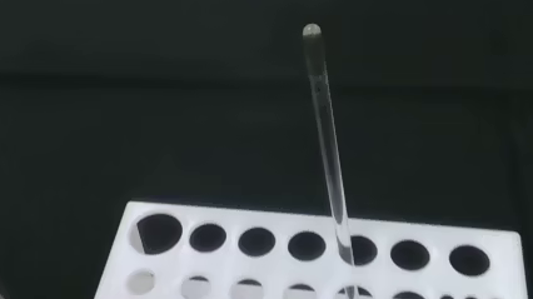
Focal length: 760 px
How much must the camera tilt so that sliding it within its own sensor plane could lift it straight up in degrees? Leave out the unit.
48
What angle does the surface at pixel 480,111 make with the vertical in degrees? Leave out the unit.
90
